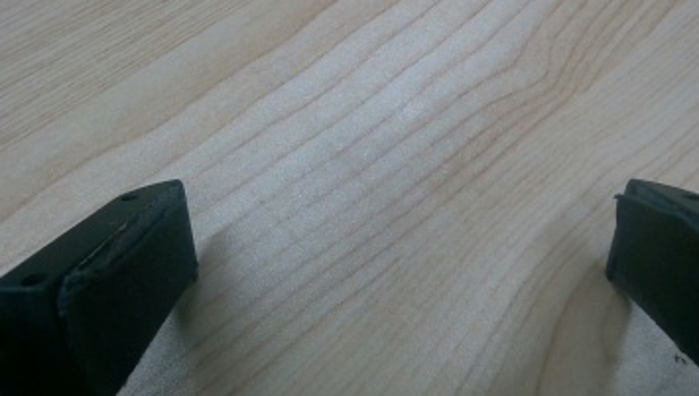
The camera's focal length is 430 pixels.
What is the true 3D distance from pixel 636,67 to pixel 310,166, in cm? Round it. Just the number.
10
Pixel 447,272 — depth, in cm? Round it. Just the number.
10
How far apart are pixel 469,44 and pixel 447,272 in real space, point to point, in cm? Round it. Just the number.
7
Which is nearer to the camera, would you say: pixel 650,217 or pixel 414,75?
pixel 650,217
